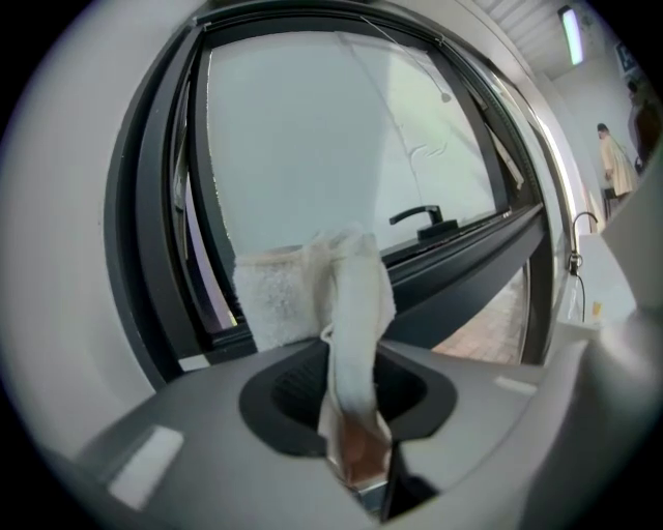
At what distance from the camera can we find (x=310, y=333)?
0.323 ft

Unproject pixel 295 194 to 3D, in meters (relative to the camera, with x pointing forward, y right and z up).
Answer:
(0.236, -0.067, 0.111)

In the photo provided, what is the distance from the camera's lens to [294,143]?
0.225 meters

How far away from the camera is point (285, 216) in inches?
9.29

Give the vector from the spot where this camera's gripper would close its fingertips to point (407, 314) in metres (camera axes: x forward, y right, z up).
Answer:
(0.032, 0.061, 0.003)

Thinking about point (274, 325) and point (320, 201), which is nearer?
point (274, 325)

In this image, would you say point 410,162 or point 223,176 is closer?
point 223,176

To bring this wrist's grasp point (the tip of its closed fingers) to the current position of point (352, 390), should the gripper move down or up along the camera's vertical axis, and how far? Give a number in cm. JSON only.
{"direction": "down", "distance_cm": 3.4}

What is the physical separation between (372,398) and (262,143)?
35.7 cm

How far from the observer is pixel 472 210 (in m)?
0.341

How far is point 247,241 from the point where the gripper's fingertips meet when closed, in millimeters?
214

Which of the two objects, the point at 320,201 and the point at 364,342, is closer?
the point at 364,342

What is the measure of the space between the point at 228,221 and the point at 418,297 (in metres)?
0.291

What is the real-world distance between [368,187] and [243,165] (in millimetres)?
219

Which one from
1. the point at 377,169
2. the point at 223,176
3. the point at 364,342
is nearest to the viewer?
the point at 364,342

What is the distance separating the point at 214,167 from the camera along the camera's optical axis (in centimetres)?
20.7

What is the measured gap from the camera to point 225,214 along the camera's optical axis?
0.221 metres

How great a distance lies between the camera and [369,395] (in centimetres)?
8.7

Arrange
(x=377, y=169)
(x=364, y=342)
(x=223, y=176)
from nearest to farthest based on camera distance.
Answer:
(x=364, y=342), (x=223, y=176), (x=377, y=169)

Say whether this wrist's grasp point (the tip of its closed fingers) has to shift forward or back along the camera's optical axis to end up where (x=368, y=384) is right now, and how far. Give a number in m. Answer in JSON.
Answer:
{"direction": "back", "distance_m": 0.022}

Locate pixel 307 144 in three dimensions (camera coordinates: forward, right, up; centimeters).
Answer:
(23.1, -5.2, 20.6)

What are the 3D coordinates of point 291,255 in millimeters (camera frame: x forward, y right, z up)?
(97, -29, 5)

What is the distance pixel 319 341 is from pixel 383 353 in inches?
1.64

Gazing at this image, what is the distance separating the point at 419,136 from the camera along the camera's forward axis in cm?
28.5

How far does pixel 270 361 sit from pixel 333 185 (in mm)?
257

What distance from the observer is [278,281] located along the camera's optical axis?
94 mm
